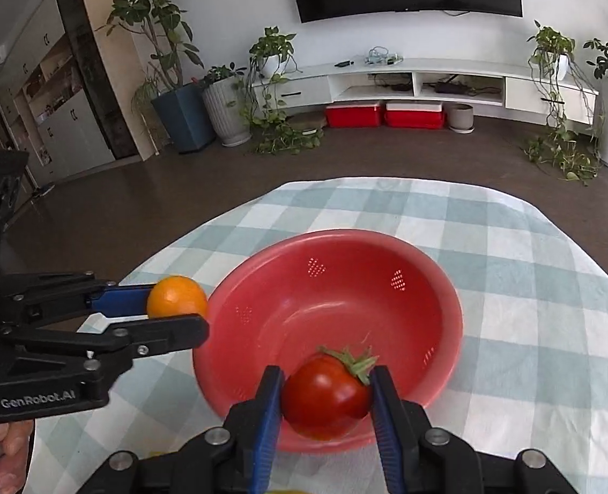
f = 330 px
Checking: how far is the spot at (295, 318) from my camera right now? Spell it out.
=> Twenty-nine centimetres.
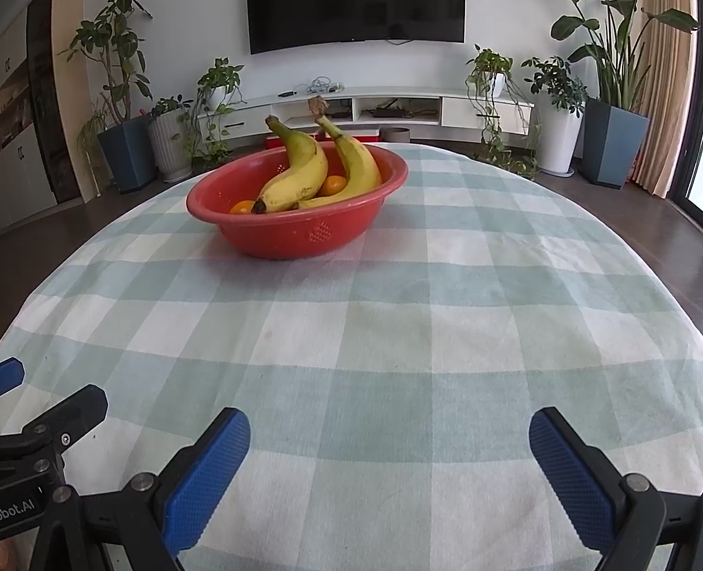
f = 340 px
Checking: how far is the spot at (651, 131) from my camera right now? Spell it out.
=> One hundred forty-four centimetres.
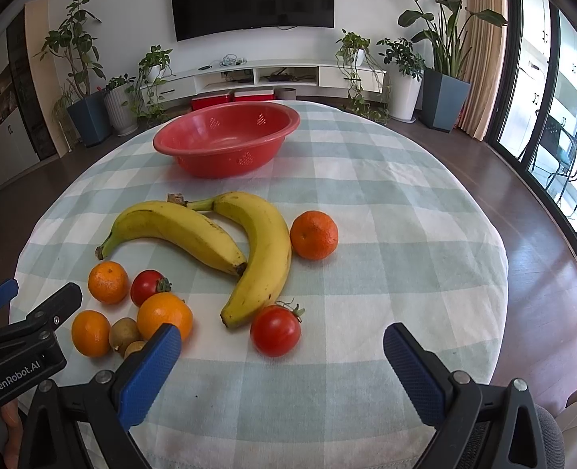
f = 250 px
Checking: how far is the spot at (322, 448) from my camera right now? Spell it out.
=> Ten centimetres.
